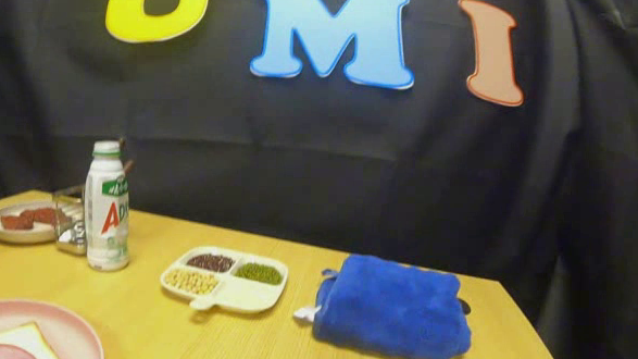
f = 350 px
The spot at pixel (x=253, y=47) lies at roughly 68.3 cm from the camera.
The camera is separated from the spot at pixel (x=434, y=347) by 31.6 cm.
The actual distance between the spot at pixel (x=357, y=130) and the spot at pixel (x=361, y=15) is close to 28.9 cm.
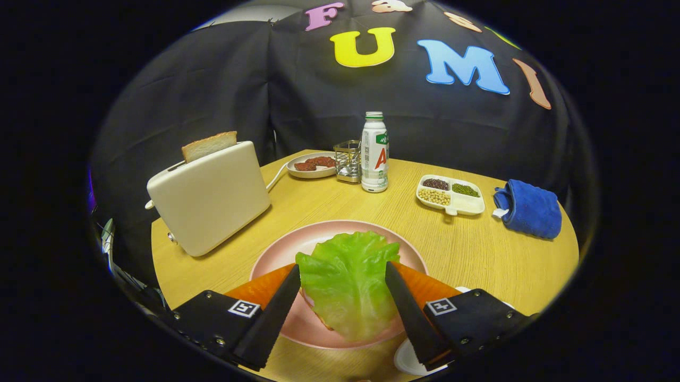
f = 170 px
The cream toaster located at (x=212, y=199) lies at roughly 21.2 cm from the camera.
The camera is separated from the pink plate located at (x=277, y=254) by 20.8 cm.
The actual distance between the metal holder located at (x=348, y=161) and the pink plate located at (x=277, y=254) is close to 30.3 cm.
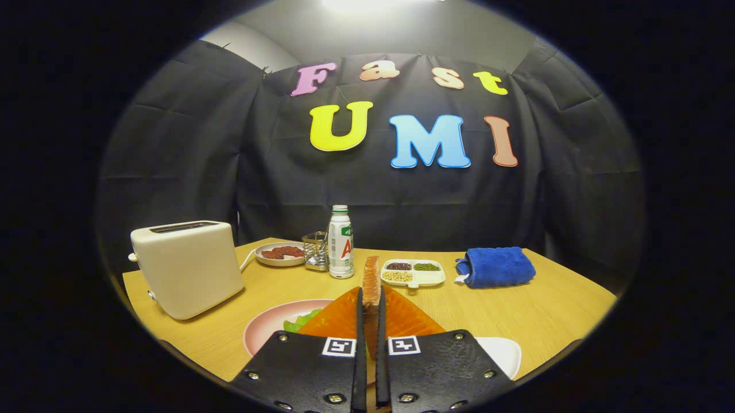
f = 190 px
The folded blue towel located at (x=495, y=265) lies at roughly 32.0 cm from the camera.
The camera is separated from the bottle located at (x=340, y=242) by 40.8 cm.
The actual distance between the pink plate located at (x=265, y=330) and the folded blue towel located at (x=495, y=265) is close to 45.1 cm.
